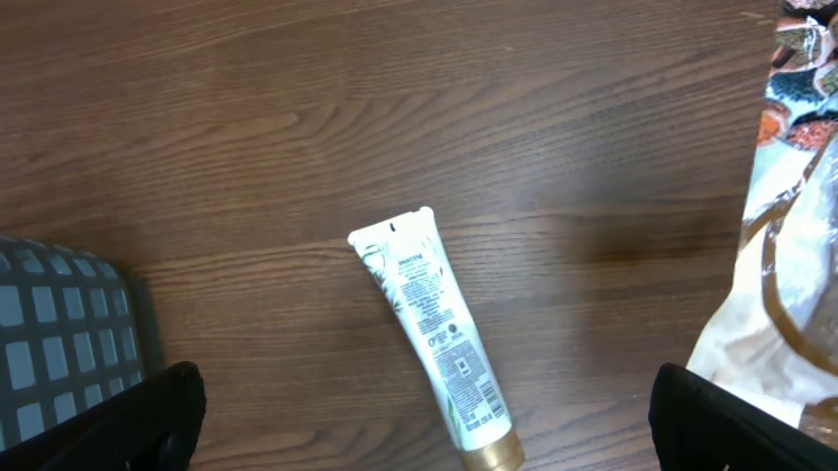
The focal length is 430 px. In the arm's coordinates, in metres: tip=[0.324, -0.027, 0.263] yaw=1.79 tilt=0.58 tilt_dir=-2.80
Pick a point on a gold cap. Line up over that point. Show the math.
Gold cap: pixel (495, 450)
Where the gripper would land: (444, 316)
Offset right in the picture: about 0.039 m
Offset up in the picture: about -0.097 m
Picture right, in the arm's axes = (cos(yaw), sin(yaw)) = (cos(1.79), sin(1.79)) = (-0.217, 0.976)
Picture up, in the arm's axes = (-sin(yaw), cos(yaw)) = (-0.976, -0.217)
Move = offset right * picture right + offset up * picture up = 0.039 * (-0.217, 0.976) + (-0.097) * (-0.976, -0.217) = (0.086, 0.059) m
New position = tip + move = (0.324, -0.027) + (0.086, 0.059) = (0.410, 0.032) m
Length of the move = sqrt(0.086^2 + 0.059^2) = 0.104 m
Lined up before the move (within 0.02 m)? 0.104 >= 0.02, so no
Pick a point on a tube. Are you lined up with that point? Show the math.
Tube: pixel (400, 249)
Where the gripper would land: (444, 316)
Offset right in the picture: about -0.036 m
Offset up in the picture: about 0.052 m
Picture right, in the arm's axes = (cos(yaw), sin(yaw)) = (cos(1.79), sin(1.79)) = (-0.217, 0.976)
Picture up, in the arm's axes = (-sin(yaw), cos(yaw)) = (-0.976, -0.217)
Move = offset right * picture right + offset up * picture up = -0.036 * (-0.217, 0.976) + 0.052 * (-0.976, -0.217) = (-0.043, -0.046) m
New position = tip + move = (0.324, -0.027) + (-0.043, -0.046) = (0.281, -0.073) m
Length of the move = sqrt((-0.043)^2 + (-0.046)^2) = 0.063 m
Lined up (within 0.02 m)? 0.063 >= 0.02, so no
